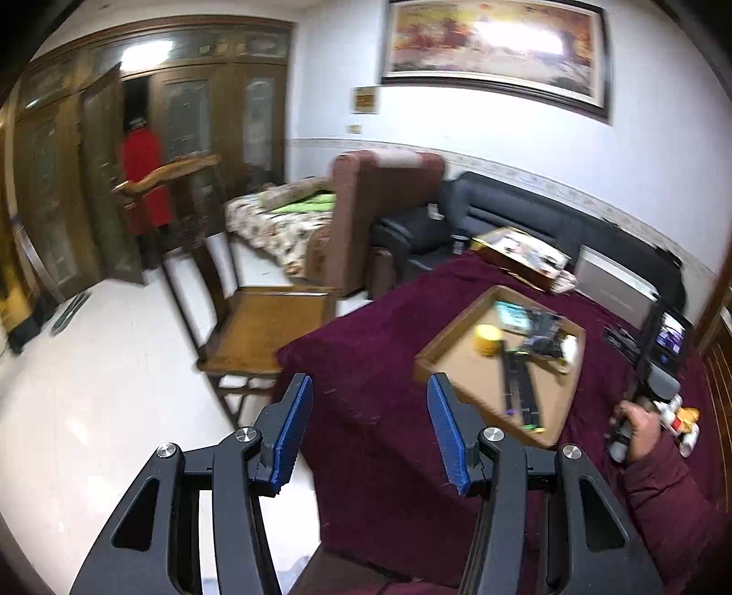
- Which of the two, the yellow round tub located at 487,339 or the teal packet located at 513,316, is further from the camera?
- The teal packet
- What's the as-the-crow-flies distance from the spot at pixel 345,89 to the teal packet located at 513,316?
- 269.9 cm
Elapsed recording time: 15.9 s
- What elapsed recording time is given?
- 15.9 s
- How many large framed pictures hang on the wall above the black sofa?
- Just one
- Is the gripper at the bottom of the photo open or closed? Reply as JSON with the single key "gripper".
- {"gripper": "open"}
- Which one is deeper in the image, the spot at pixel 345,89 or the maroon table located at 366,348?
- The spot at pixel 345,89
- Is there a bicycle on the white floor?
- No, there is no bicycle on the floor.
